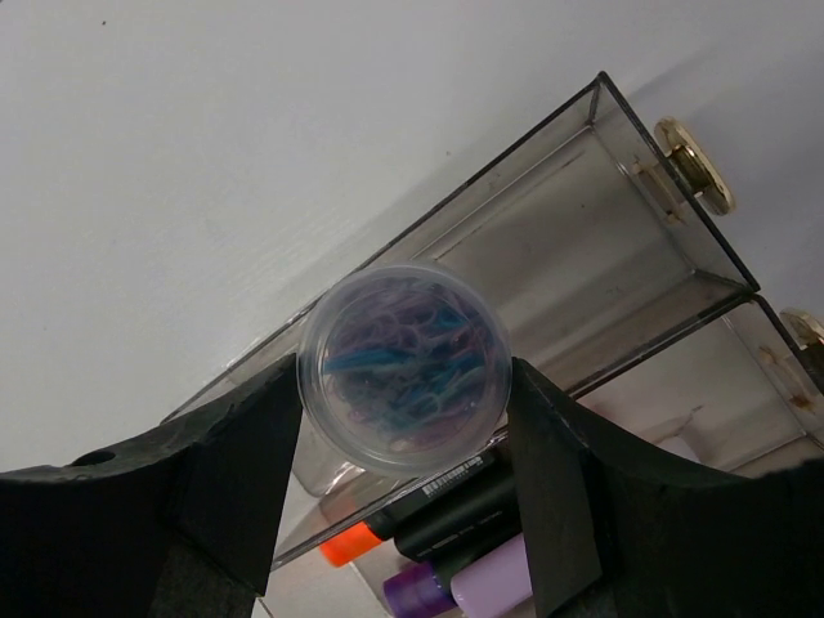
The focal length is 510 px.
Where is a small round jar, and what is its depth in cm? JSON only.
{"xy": [403, 354], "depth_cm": 14.6}
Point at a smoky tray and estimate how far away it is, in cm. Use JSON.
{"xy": [605, 193], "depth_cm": 21.1}
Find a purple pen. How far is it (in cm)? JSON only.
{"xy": [477, 586], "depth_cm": 21.4}
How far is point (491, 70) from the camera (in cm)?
21.6
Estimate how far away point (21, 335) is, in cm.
31.3
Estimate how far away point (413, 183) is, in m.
0.233
